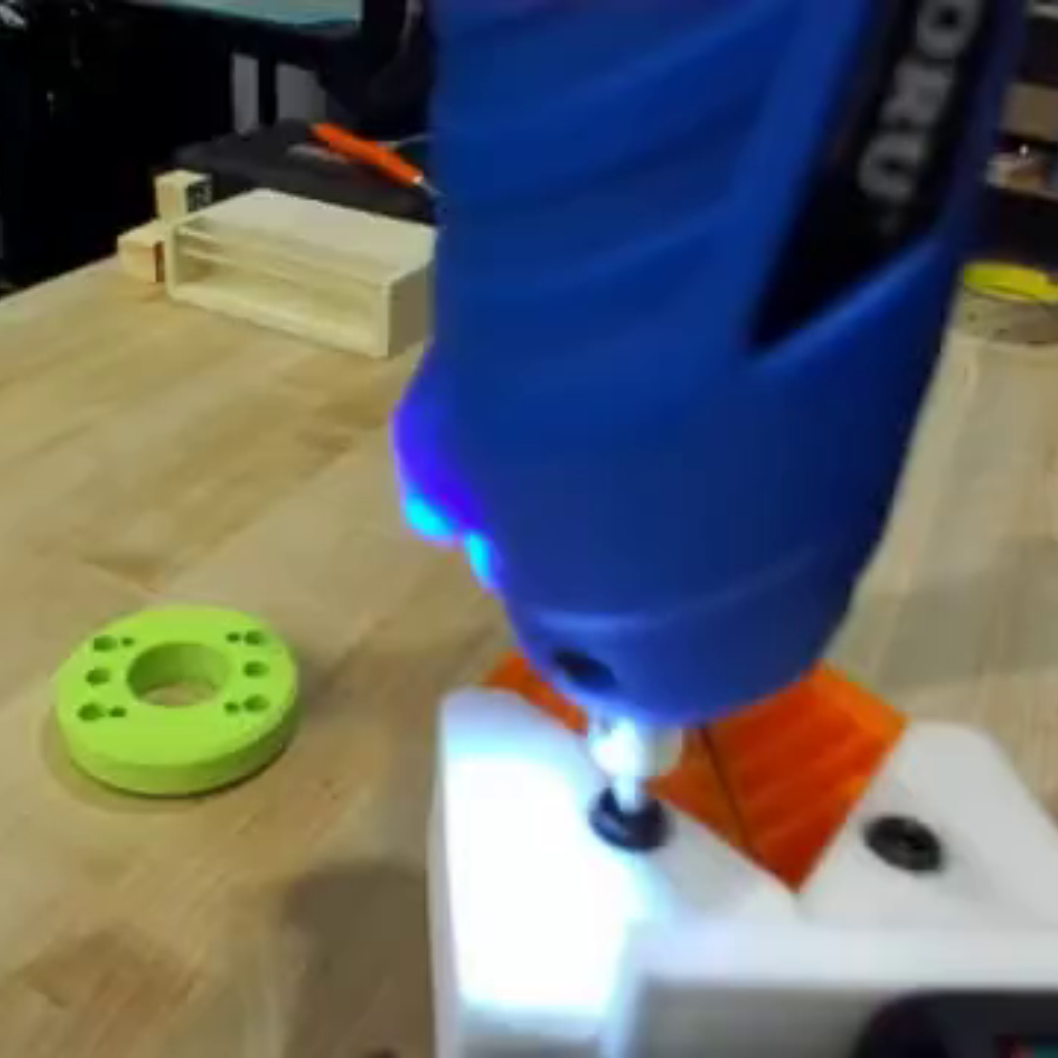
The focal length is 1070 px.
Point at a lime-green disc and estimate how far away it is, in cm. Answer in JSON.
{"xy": [174, 686], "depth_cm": 41.2}
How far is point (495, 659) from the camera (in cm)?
43.8
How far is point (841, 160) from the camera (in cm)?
9.1
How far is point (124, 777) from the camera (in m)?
0.364
